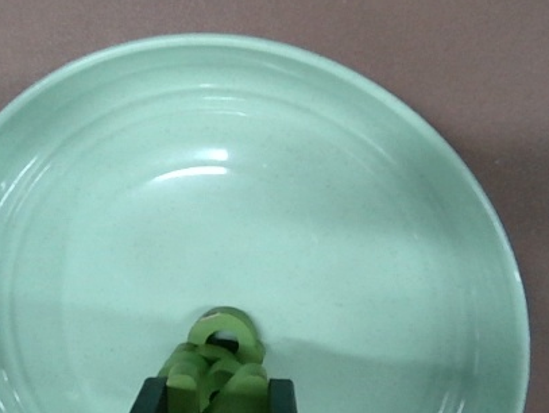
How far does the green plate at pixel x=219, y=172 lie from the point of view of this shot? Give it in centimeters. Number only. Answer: 18.0
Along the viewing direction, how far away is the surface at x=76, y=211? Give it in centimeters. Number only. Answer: 18.5
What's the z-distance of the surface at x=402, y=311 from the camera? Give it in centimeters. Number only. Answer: 17.9
